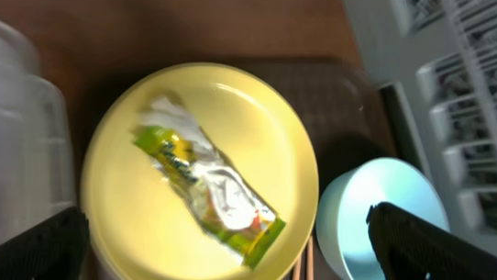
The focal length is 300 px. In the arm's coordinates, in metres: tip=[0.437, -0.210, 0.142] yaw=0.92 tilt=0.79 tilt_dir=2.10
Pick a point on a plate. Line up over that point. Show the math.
Plate: pixel (151, 243)
Spot straight below the gripper: (155, 205)
Offset right in the picture ≈ -0.002 m
Offset up in the picture ≈ -0.027 m
Picture right, in the arm's axes = (cos(yaw), sin(yaw)) = (cos(0.92), sin(0.92)) = (0.606, 0.796)
Picture up, in the arm's axes = (-sin(yaw), cos(yaw)) = (-0.796, 0.606)
Move = offset right · picture right + offset up · picture up = -0.002 · (0.606, 0.796) + (-0.027) · (-0.796, 0.606) = (0.020, -0.018) m
New position = tip + move = (0.437, -0.210) + (0.020, -0.018) = (0.457, -0.228) m
Distance to move = √(0.020² + (-0.018)²) = 0.027 m
Already lined up (within 0.02 m)? 0.027 ≥ 0.02, so no
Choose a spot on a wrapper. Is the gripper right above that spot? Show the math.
Wrapper: pixel (235, 217)
Spot straight below the gripper: (155, 205)
Offset right in the picture ≈ 0.052 m
Offset up in the picture ≈ -0.007 m
Picture right, in the arm's axes = (cos(yaw), sin(yaw)) = (cos(0.92), sin(0.92)) = (0.606, 0.796)
Picture up, in the arm's axes = (-sin(yaw), cos(yaw)) = (-0.796, 0.606)
Move = offset right · picture right + offset up · picture up = 0.052 · (0.606, 0.796) + (-0.007) · (-0.796, 0.606) = (0.037, 0.037) m
New position = tip + move = (0.437, -0.210) + (0.037, 0.037) = (0.474, -0.173) m
Distance to move = √(0.037² + 0.037²) = 0.052 m
Lined up (within 0.02 m)? 0.052 ≥ 0.02, so no
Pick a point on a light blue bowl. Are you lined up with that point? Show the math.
Light blue bowl: pixel (385, 180)
Spot straight below the gripper: (155, 205)
Offset right in the picture ≈ 0.212 m
Offset up in the picture ≈ 0.022 m
Picture right, in the arm's axes = (cos(yaw), sin(yaw)) = (cos(0.92), sin(0.92)) = (0.606, 0.796)
Picture up, in the arm's axes = (-sin(yaw), cos(yaw)) = (-0.796, 0.606)
Move = offset right · picture right + offset up · picture up = 0.212 · (0.606, 0.796) + 0.022 · (-0.796, 0.606) = (0.111, 0.182) m
New position = tip + move = (0.437, -0.210) + (0.111, 0.182) = (0.548, -0.028) m
Distance to move = √(0.111² + 0.182²) = 0.213 m
Lined up (within 0.02 m)? 0.213 ≥ 0.02, so no
